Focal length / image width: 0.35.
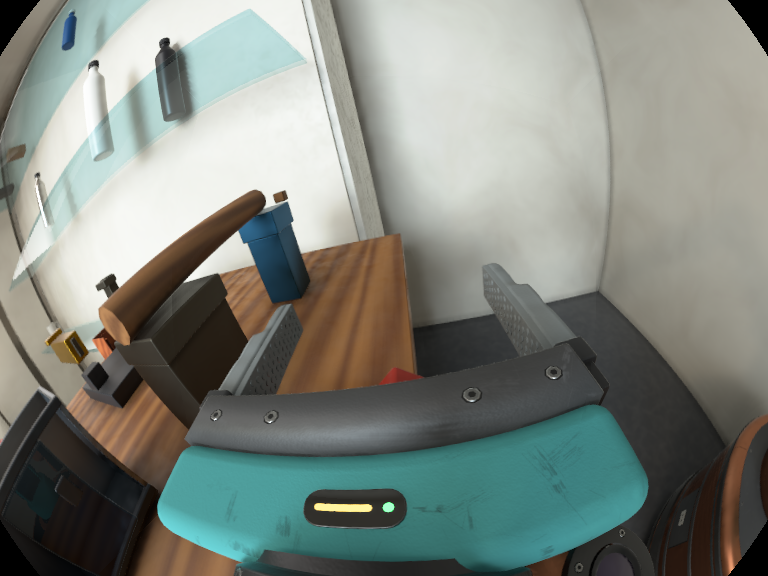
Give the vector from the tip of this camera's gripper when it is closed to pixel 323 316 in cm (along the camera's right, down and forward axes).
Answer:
(-8.2, 3.1, 20.0)

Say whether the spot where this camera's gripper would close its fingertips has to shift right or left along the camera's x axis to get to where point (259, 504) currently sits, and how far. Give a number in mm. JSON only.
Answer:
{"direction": "left", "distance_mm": 27}

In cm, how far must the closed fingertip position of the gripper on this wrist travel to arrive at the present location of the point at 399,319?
16.4

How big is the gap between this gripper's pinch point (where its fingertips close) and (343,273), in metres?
0.320

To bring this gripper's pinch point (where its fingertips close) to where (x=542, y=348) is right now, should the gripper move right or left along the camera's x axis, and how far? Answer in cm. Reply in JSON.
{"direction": "right", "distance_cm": 5.1}

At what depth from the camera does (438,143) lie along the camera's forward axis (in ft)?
3.554

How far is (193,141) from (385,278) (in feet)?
2.258

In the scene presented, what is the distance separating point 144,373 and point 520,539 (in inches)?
10.04

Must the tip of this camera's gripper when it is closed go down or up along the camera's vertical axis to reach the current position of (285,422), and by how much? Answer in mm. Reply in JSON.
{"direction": "down", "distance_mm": 27}

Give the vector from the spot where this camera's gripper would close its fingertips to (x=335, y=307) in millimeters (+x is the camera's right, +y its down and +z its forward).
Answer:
(-68, 20, 214)

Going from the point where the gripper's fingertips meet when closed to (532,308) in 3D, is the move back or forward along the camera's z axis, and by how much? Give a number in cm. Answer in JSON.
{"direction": "back", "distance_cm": 5.7}

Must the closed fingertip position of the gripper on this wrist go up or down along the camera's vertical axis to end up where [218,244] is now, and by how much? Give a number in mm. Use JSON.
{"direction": "up", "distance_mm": 53}

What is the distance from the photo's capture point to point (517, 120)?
0.997m

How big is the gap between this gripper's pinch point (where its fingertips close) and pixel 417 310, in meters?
1.383

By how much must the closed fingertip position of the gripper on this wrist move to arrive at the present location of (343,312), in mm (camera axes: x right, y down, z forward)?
(-55, 25, 199)

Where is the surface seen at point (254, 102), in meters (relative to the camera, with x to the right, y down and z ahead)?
(-0.328, -0.470, 0.517)

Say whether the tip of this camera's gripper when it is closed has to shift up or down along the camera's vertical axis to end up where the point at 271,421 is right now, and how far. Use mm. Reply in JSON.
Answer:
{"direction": "down", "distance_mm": 27}

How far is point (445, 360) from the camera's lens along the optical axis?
1.292m

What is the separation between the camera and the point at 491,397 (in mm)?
53

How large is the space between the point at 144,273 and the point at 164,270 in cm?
1.8
